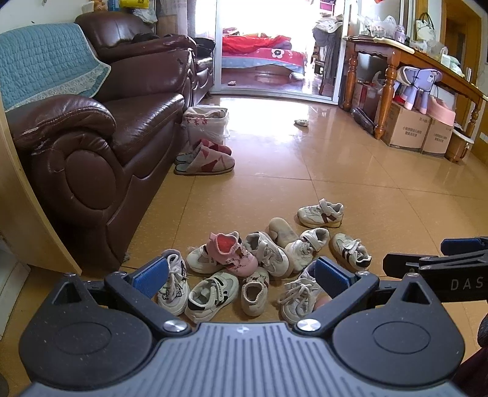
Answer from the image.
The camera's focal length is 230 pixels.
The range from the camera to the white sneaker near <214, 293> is 47 cm.
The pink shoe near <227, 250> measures 7 cm across.
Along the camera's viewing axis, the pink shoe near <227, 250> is 52 cm out.
